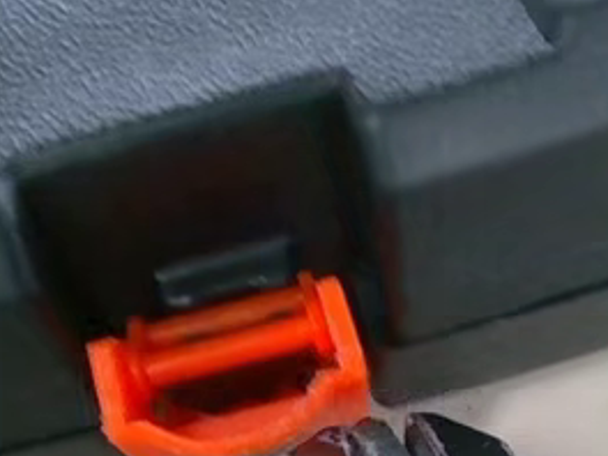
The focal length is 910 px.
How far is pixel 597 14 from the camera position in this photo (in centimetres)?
7.9

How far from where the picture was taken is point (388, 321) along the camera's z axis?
93 mm

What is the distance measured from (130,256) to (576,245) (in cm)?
4.3

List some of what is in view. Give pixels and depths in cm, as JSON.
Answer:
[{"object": "orange latch", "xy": [231, 367], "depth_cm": 8.3}]

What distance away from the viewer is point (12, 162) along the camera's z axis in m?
0.079

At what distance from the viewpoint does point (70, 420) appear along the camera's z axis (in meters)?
0.093

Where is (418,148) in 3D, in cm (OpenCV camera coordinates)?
(0.9, -0.6, 7.7)

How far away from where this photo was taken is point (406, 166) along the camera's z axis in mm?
77

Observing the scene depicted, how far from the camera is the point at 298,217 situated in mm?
86

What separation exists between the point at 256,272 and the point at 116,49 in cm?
2.4

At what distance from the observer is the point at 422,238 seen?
0.083 m

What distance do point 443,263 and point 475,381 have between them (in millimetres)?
29

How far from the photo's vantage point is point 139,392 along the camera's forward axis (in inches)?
3.17

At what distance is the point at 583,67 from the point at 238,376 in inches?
1.60

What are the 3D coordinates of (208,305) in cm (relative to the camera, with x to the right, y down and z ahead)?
(-0.9, 0.7, 8.6)
